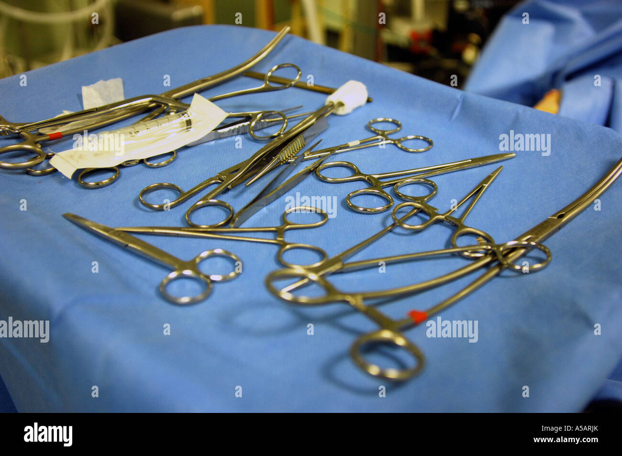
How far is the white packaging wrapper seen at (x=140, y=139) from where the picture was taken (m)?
The distance from the camera to the white packaging wrapper seen at (x=140, y=139) is 0.485 m.

